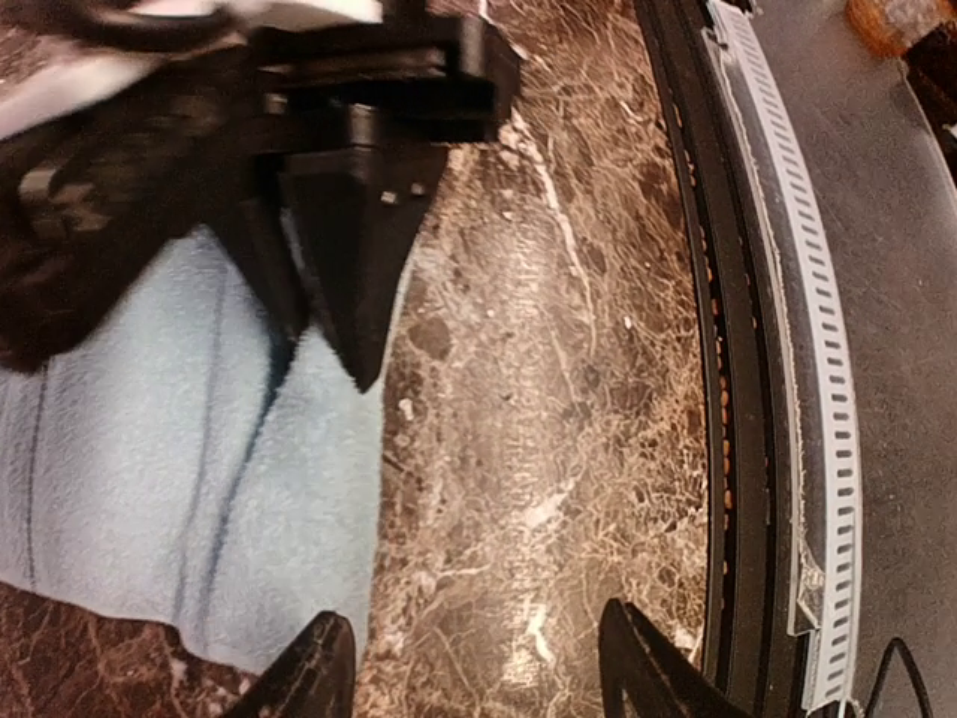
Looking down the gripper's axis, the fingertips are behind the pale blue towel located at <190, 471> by six centimetres.
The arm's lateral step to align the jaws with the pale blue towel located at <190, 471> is ten centimetres to the left.
